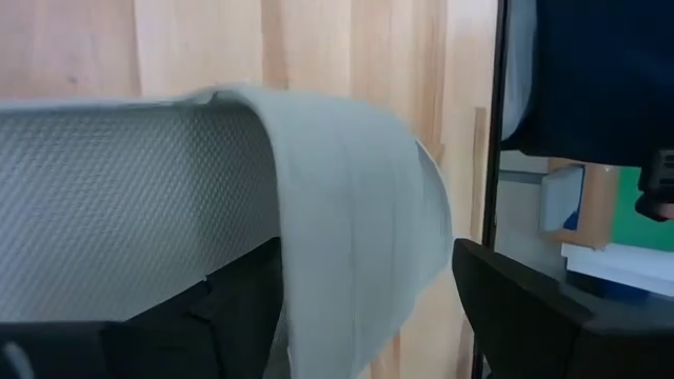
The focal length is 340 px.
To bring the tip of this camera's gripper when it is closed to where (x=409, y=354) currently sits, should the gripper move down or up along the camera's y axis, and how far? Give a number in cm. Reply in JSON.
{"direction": "down", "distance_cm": 8.9}

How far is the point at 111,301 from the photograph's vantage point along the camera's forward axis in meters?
0.107

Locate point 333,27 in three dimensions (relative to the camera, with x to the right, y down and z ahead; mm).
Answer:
(-3, -74, 152)

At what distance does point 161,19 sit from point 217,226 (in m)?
0.070

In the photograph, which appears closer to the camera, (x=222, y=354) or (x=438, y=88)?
(x=222, y=354)

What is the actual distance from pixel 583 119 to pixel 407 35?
0.605 meters

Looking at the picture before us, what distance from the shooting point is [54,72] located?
0.303 feet

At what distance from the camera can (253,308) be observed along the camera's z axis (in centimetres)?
7.6

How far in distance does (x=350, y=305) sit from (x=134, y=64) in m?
0.098

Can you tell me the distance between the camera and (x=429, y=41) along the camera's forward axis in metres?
0.198

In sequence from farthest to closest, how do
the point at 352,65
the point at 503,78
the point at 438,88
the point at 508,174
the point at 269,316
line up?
the point at 508,174 → the point at 503,78 → the point at 438,88 → the point at 352,65 → the point at 269,316

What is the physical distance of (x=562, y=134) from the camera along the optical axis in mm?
661

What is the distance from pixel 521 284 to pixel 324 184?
0.049 meters

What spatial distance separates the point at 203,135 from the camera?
0.369 feet

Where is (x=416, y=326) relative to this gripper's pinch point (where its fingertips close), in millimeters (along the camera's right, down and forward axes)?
(41, 71, 119)

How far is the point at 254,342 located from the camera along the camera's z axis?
3.07 inches

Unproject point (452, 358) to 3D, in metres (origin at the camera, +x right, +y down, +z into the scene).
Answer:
(0.090, 0.132, 0.270)

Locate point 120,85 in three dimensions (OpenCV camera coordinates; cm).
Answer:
(-6.7, -3.2, 10.3)

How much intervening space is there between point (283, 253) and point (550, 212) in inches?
24.29

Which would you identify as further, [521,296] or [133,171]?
[133,171]

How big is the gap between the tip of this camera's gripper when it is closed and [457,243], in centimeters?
2.7

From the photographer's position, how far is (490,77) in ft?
0.819

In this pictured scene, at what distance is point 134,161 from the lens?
4.06 inches

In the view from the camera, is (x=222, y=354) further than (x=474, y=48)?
No

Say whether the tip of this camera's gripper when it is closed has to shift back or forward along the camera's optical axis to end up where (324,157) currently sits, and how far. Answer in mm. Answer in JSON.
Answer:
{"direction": "back", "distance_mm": 25}

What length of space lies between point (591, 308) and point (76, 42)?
14.0 cm

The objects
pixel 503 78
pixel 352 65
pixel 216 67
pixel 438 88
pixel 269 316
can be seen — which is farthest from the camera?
pixel 503 78
